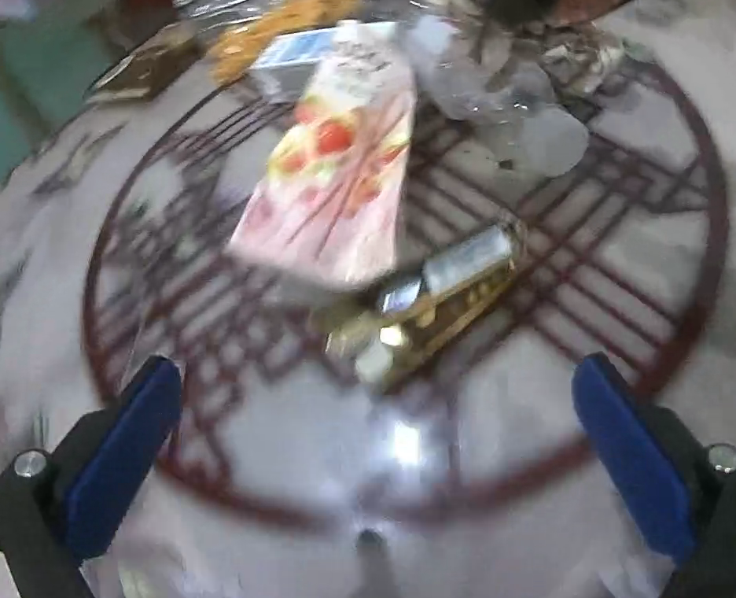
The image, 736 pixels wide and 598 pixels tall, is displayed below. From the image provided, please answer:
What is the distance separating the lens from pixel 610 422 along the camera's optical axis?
0.095m

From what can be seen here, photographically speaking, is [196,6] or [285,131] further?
[196,6]

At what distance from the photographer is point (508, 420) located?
18.6cm

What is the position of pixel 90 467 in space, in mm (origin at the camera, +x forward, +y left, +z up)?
(74, 50, -33)

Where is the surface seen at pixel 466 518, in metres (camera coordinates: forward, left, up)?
(0.169, -0.036, -0.085)

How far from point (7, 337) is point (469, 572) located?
1.181ft

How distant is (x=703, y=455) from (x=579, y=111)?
25.3 cm

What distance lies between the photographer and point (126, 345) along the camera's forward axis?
26.7cm

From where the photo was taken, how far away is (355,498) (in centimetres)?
18.6

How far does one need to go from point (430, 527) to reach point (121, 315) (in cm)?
22.4

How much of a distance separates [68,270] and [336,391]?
0.252 meters

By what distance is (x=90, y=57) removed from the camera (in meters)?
0.888

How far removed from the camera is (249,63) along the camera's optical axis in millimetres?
399

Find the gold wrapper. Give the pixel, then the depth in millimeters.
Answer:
[421, 302], 180 millimeters

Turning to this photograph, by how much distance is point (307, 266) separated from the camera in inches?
8.51

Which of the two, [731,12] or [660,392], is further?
[731,12]

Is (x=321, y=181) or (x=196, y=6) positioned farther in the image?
(x=196, y=6)

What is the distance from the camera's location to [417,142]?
11.38 inches
